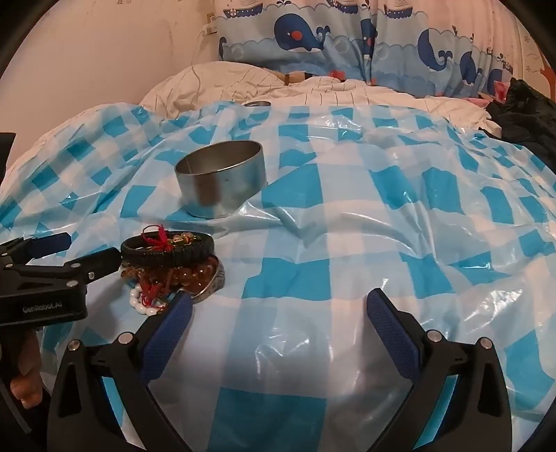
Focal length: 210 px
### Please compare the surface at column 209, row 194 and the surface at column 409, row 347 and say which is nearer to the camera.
Going with the surface at column 409, row 347.

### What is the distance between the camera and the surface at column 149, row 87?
Somewhere near 72.9 cm.

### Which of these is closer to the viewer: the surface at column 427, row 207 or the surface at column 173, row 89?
Going with the surface at column 427, row 207.

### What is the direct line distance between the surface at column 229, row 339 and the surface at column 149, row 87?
Estimated: 117.1 cm.

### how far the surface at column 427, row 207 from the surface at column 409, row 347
Somewhere around 15.3 cm.

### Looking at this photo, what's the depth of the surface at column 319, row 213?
The surface at column 319, row 213 sits about 17.9 cm away.

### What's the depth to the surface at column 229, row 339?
About 10.3 cm from the camera.

